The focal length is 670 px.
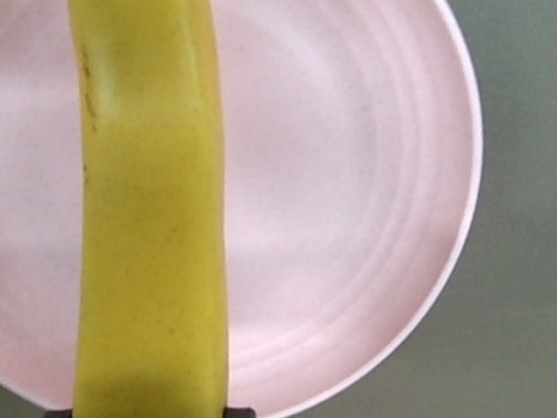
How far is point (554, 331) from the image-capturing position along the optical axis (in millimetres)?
279

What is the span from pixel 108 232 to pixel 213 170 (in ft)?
0.085

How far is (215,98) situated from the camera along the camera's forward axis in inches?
5.70

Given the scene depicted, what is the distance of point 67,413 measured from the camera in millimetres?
154

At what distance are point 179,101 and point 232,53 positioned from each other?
3.40 inches

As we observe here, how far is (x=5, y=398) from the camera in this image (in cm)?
26.7

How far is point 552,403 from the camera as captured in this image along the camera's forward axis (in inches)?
11.46

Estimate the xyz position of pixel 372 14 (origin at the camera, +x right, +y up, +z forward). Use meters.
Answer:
(0.029, 0.061, 0.214)

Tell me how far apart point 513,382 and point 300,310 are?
0.099 meters

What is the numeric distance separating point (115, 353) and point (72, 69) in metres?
0.114

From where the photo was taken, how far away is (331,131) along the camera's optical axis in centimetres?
23.0

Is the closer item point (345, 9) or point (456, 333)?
point (345, 9)

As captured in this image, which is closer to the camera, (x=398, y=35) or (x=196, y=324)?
(x=196, y=324)

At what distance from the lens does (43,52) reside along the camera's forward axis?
0.687 feet

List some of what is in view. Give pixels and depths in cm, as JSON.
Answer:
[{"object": "banana", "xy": [148, 201], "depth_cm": 13.7}, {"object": "pink plate", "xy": [345, 168], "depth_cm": 23.5}]

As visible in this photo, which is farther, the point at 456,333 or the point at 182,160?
the point at 456,333

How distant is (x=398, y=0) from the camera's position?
0.210 metres

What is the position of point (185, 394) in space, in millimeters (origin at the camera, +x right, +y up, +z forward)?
(-19, -39, 137)
